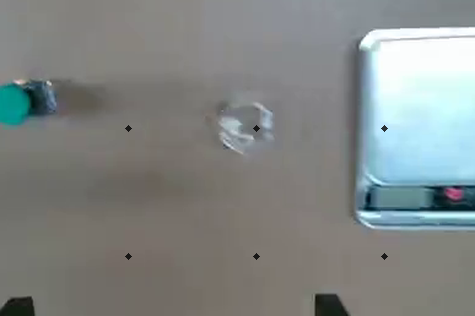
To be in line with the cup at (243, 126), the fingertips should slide 1.9 inches right.
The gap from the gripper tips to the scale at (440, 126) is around 15.3 inches.
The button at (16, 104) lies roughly 13.2 inches from the fingertips.
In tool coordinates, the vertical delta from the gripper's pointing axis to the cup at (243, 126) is 0.8 inches up.
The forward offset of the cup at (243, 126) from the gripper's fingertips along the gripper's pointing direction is 13.8 inches.
